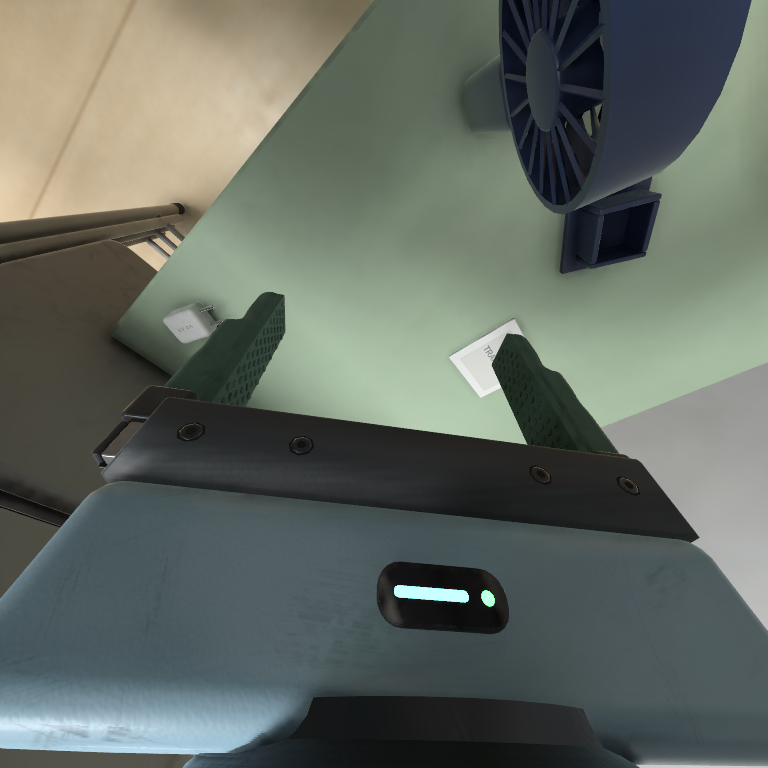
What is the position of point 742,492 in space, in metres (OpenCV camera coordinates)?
(0.844, 0.255, 0.715)

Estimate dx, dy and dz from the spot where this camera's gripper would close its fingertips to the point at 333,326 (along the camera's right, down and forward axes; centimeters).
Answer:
(-6.8, -4.5, 22.3)

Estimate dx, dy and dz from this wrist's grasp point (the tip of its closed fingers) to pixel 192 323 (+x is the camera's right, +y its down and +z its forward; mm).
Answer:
(-224, -43, 196)

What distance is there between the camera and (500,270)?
1.078 feet

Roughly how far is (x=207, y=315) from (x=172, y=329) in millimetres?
41

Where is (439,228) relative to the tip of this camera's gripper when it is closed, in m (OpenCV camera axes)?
(0.050, -0.130, 0.153)

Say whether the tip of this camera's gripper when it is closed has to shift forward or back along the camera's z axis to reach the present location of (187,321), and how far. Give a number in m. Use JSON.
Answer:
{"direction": "forward", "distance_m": 0.194}

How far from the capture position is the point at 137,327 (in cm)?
37.8

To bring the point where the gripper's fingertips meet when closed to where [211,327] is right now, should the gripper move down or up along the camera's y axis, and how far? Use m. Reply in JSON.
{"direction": "up", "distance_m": 0.041}

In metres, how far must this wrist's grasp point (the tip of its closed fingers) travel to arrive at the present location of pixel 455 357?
0.260

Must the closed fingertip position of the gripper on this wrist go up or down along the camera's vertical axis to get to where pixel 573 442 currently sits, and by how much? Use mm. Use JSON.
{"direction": "down", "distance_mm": 44}

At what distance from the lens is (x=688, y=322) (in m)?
0.364

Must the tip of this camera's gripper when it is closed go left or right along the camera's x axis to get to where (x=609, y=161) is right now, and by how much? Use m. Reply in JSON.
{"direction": "right", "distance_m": 0.072}

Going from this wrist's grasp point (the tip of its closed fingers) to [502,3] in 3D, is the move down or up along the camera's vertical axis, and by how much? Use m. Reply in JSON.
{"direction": "up", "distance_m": 0.138}

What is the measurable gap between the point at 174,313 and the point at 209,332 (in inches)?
1.57

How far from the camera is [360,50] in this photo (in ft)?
0.748

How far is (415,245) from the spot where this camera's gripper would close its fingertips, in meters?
0.203

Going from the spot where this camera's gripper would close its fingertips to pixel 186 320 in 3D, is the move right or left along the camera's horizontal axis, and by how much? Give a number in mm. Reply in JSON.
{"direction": "left", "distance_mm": 229}

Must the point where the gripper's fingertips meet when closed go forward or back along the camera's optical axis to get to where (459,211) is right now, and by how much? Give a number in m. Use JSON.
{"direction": "forward", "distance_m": 0.143}

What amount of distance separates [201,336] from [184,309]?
33mm
